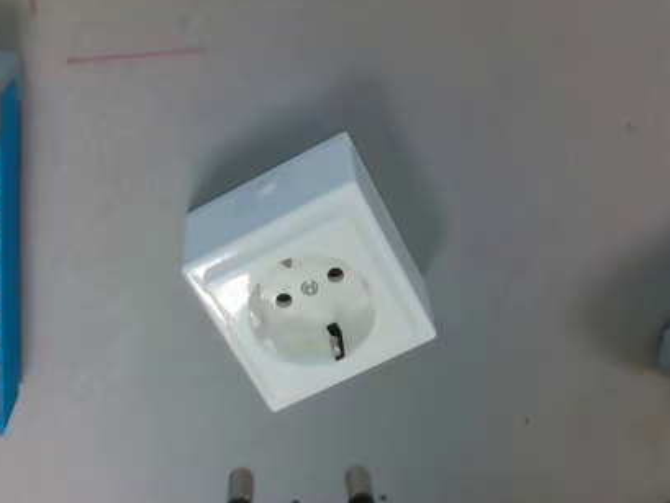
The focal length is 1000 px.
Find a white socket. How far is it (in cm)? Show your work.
Position in the image: (300, 269)
Edges: (254, 181), (354, 374)
Size in pixels = √((354 − 254)² + (374 − 181)²) = 217 px
Physical size ≈ 7.2 cm
Distance = focal length × physical size ÷ size in pixels = 1000 × 7.2 ÷ 217 = 33.2 cm
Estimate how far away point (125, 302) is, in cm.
35.9
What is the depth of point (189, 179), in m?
0.337
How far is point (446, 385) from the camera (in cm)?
38.1
